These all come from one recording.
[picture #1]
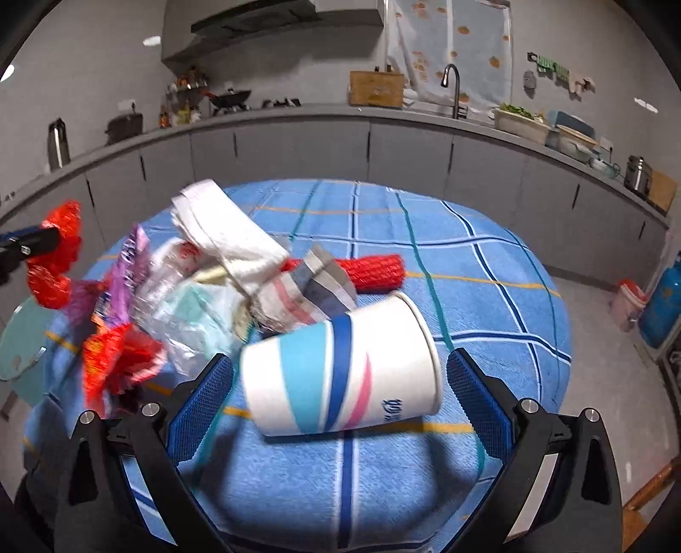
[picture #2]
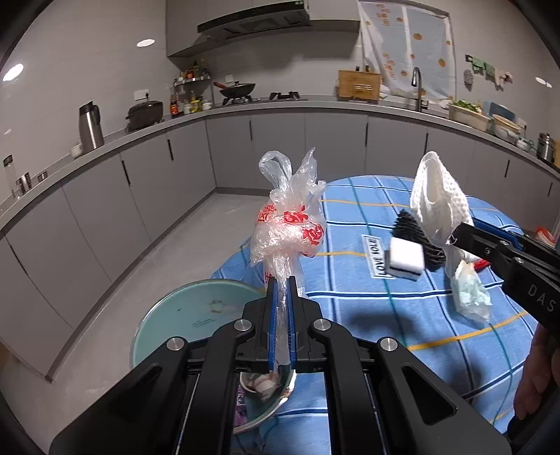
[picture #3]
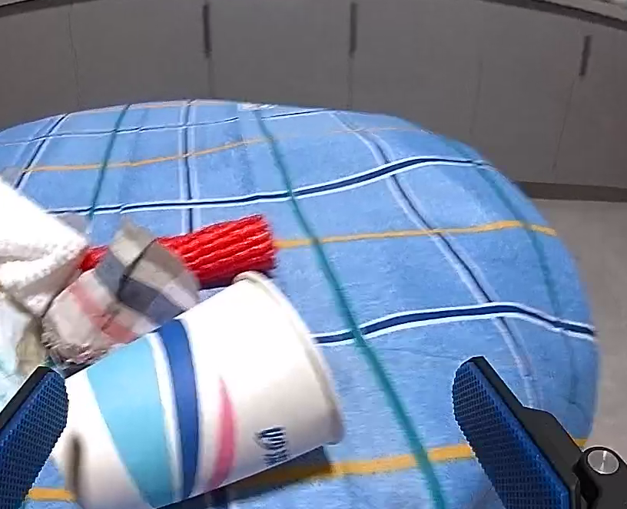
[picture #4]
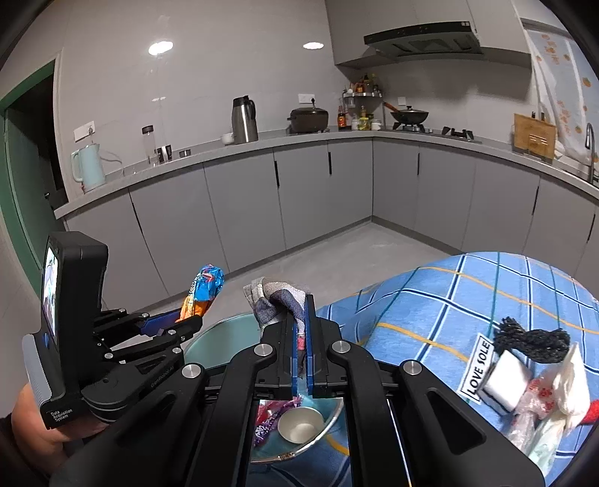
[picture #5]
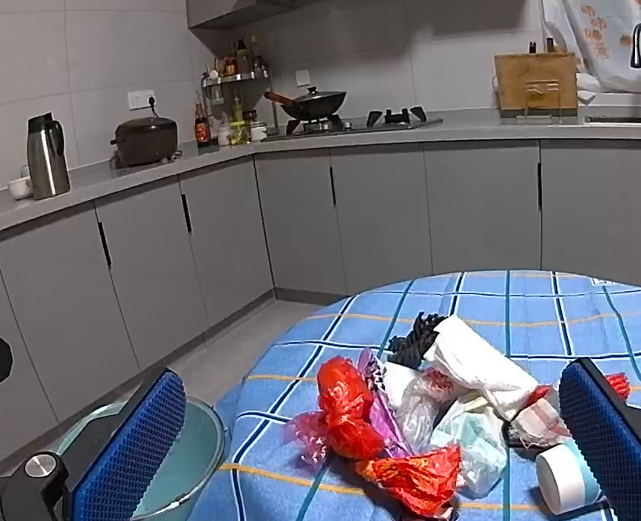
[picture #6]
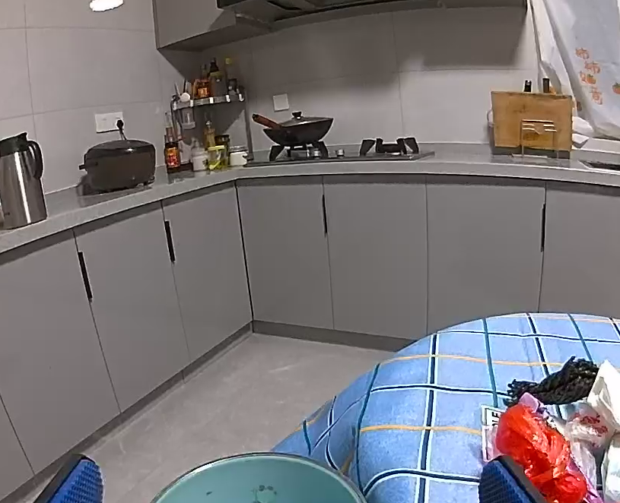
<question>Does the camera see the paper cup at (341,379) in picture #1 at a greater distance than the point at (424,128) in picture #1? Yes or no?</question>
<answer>no</answer>
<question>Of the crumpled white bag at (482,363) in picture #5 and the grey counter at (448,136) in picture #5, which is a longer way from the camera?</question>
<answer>the grey counter</answer>
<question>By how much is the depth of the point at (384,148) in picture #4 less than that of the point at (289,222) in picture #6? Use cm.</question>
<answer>42.7 centimetres</answer>
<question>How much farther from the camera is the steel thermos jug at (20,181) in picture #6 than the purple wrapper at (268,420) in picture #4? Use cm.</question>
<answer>82.1 centimetres</answer>
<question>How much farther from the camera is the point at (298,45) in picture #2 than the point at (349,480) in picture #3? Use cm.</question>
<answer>125.5 centimetres</answer>
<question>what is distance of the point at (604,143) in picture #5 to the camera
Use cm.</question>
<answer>127.4 centimetres</answer>
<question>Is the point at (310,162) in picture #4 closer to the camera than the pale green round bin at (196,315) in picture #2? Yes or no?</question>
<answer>no</answer>
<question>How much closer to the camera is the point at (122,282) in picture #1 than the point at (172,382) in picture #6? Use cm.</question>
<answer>159.5 centimetres</answer>
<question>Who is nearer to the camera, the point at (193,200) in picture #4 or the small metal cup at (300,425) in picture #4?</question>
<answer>the small metal cup at (300,425) in picture #4</answer>
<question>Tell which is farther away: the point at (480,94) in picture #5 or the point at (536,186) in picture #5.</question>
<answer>the point at (480,94) in picture #5</answer>
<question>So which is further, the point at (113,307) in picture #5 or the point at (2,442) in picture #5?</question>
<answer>the point at (113,307) in picture #5</answer>
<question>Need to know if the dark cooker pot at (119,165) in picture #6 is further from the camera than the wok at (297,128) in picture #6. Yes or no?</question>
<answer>no</answer>
